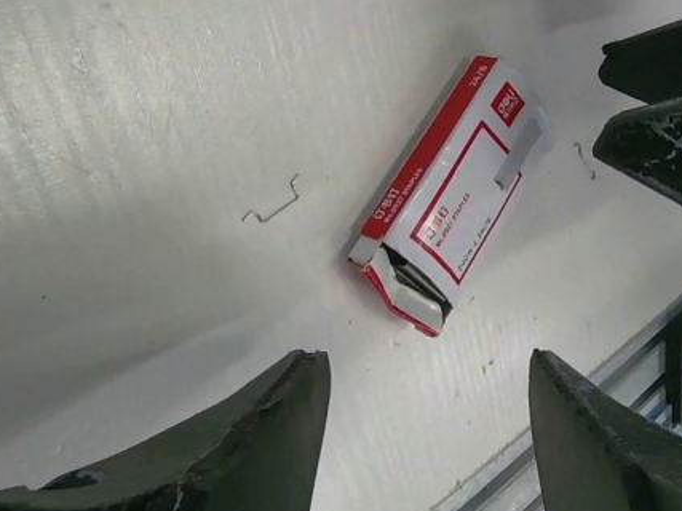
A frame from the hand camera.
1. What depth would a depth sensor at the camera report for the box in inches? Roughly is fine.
7 in
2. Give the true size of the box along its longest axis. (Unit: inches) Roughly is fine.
3 in
